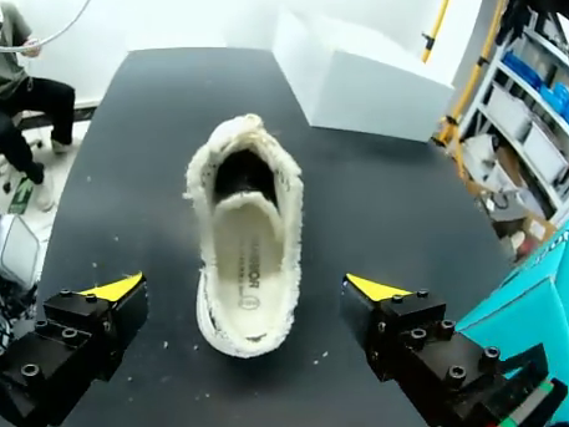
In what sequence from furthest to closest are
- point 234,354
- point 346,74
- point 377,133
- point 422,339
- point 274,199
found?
point 377,133, point 346,74, point 274,199, point 234,354, point 422,339

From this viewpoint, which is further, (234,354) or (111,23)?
(111,23)

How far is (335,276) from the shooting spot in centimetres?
26.4

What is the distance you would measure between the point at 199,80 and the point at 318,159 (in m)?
0.29

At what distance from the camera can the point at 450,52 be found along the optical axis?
149.5 centimetres

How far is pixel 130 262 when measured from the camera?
215mm

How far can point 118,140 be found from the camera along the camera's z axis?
30.7 centimetres

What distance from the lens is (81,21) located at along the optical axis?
0.84 m

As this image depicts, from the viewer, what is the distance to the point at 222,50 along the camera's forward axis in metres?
0.58

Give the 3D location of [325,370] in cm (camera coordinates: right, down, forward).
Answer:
(4.0, 13.8, 20.1)

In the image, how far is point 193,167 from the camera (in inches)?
6.68

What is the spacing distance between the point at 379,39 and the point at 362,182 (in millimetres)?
519

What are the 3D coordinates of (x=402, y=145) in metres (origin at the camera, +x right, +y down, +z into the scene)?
(0.236, -0.127, 0.470)

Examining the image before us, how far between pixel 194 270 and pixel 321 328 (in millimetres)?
129

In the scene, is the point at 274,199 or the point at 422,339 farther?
the point at 274,199

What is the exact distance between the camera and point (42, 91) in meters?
0.71

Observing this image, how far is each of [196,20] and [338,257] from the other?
1460mm
